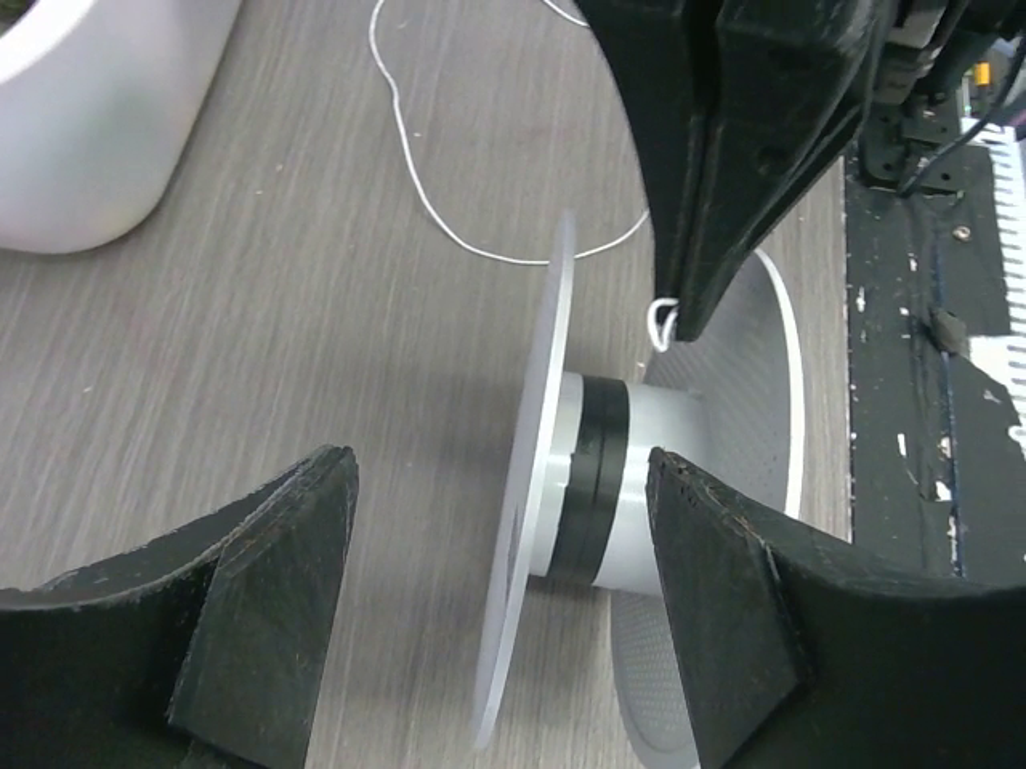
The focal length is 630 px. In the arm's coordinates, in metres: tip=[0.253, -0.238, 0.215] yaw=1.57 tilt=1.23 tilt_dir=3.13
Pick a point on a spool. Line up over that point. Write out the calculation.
Spool: pixel (717, 401)
Where the gripper would land: (495, 548)
Error right in the image ≈ 0.076 m
Error up in the image ≈ 0.035 m
Image right, in the arm's axes = (cos(yaw), sin(yaw)) = (cos(1.57), sin(1.57)) = (0.001, 1.000)
Image up, in the arm's axes = (-sin(yaw), cos(yaw)) = (-1.000, 0.001)
Move = error right × image right + error up × image up = 0.076 × (0.001, 1.000) + 0.035 × (-1.000, 0.001) = (-0.035, 0.076) m
Target = tip + move = (0.253, -0.238) + (-0.035, 0.076) = (0.218, -0.162) m
Distance to move = √((-0.035)² + 0.076²) = 0.084 m
Already lined up (within 0.02 m)? 0.084 ≥ 0.02, so no
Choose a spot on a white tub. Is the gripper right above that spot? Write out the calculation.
White tub: pixel (105, 79)
Where the gripper would land: (495, 548)
Error right in the image ≈ -0.185 m
Error up in the image ≈ 0.202 m
Image right, in the arm's axes = (cos(yaw), sin(yaw)) = (cos(1.57), sin(1.57)) = (0.001, 1.000)
Image up, in the arm's axes = (-sin(yaw), cos(yaw)) = (-1.000, 0.001)
Move = error right × image right + error up × image up = -0.185 × (0.001, 1.000) + 0.202 × (-1.000, 0.001) = (-0.202, -0.185) m
Target = tip + move = (0.253, -0.238) + (-0.202, -0.185) = (0.051, -0.423) m
Distance to move = √((-0.202)² + (-0.185)²) = 0.274 m
Lined up (within 0.02 m)? 0.274 ≥ 0.02, so no
